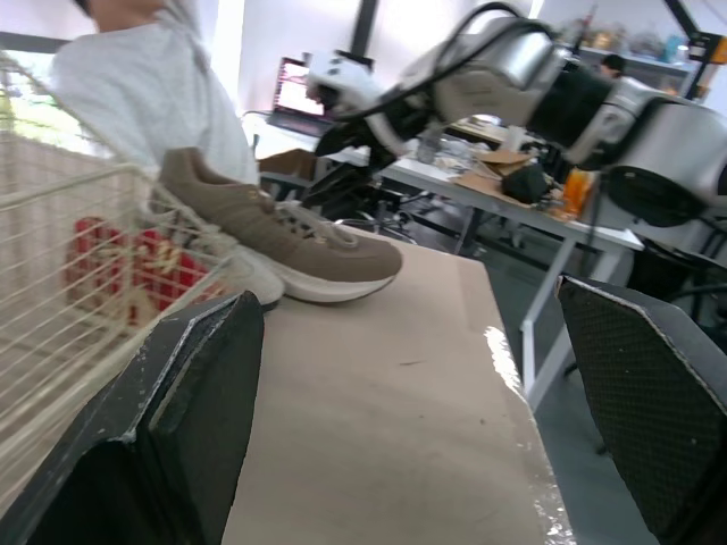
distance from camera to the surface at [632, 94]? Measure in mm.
Around 330 millimetres
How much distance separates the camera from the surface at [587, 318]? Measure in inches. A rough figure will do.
Around 4 inches
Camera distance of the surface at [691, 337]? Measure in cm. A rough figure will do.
Around 7 centimetres
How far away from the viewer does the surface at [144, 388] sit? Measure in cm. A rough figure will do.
Around 6 centimetres
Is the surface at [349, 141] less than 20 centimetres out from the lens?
No
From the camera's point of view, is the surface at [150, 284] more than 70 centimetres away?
No
